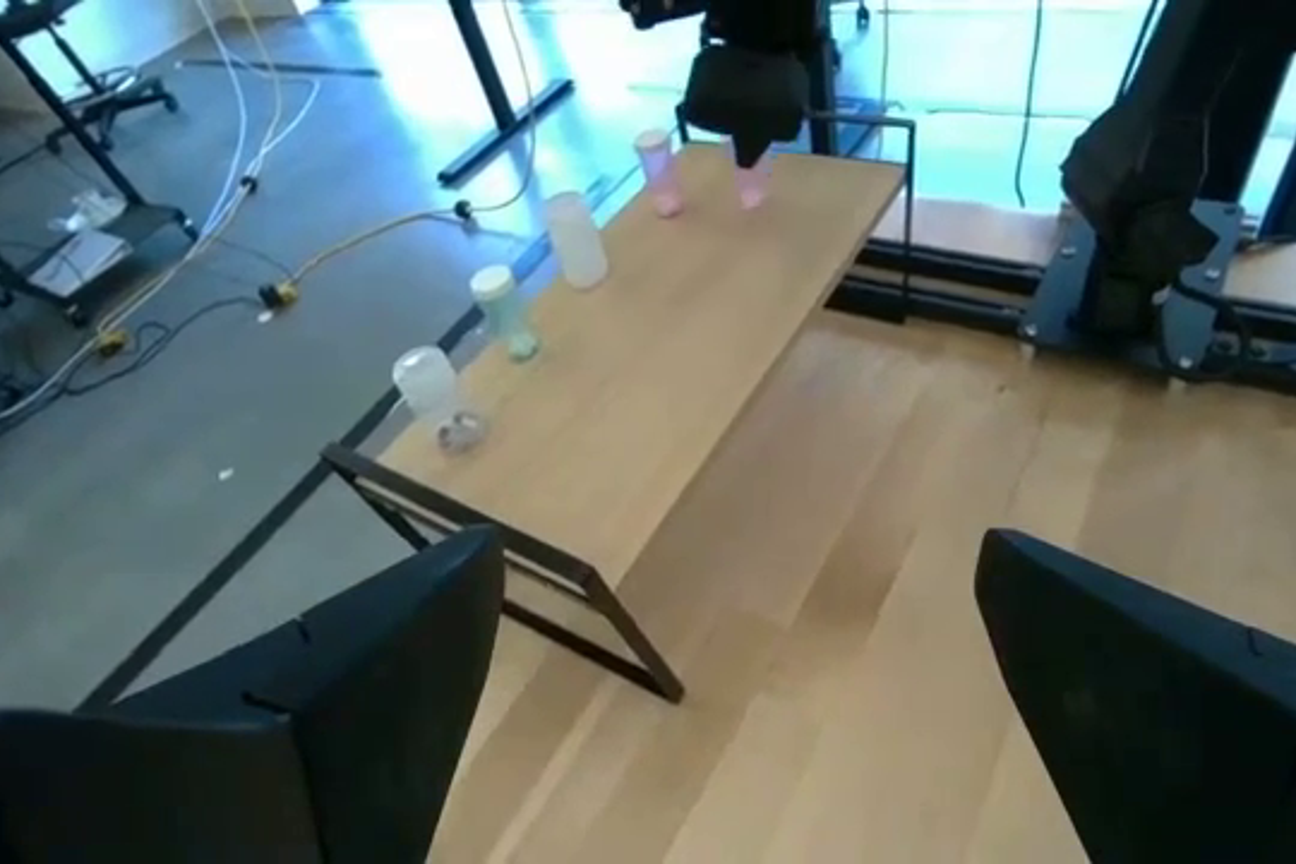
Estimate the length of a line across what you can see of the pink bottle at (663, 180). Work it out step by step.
Actual size: about 6.4 cm
Edges: (649, 130), (674, 215)
Apparent size = sqrt((674 - 649)^2 + (215 - 130)^2) = 89 px
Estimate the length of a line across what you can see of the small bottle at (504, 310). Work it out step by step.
Actual size: about 6.7 cm
Edges: (484, 268), (527, 359)
Apparent size = sqrt((527 - 484)^2 + (359 - 268)^2) = 101 px
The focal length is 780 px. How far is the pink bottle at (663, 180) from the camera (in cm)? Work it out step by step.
Distance = focal length * actual size / apparent size = 780 * 6.4 / 89 = 56.1 cm
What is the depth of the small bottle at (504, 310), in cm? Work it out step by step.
Distance = focal length * actual size / apparent size = 780 * 6.7 / 101 = 51.7 cm
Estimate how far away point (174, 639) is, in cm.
172.9
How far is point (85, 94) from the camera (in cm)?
386.4
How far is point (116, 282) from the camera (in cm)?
291.1
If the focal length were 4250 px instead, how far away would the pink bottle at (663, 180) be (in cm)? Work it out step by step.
Distance = focal length * actual size / apparent size = 4250 * 6.4 / 89 = 305.6 cm
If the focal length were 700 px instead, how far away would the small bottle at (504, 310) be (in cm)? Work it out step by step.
Distance = focal length * actual size / apparent size = 700 * 6.7 / 101 = 46.4 cm
